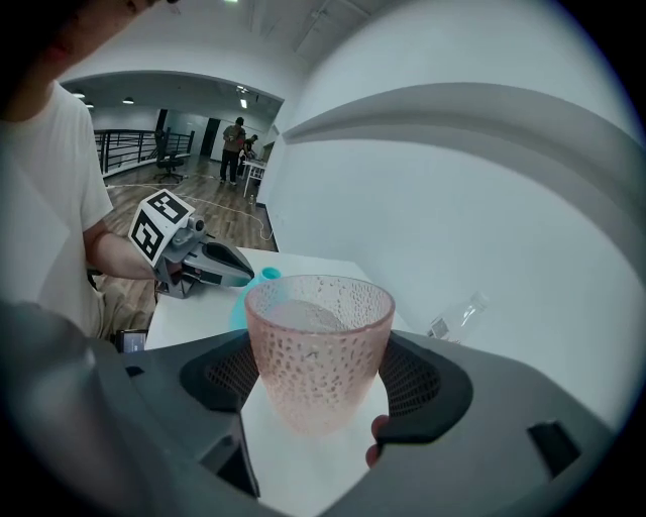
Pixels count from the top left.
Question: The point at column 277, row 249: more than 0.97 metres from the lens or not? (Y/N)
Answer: Y.

